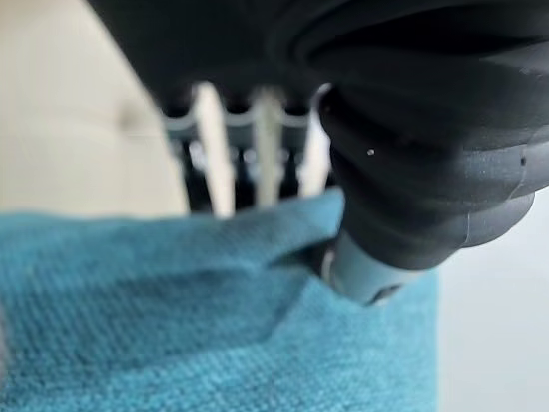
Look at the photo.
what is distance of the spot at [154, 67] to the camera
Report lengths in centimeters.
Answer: approximately 9.2 centimeters
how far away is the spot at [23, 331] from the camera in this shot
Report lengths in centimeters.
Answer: approximately 9.0 centimeters
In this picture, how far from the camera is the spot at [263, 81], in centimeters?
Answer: approximately 8.8 centimeters
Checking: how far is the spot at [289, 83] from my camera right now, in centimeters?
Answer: approximately 8.6 centimeters
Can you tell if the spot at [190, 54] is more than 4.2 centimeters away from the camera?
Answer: yes
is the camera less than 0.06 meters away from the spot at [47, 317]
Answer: no
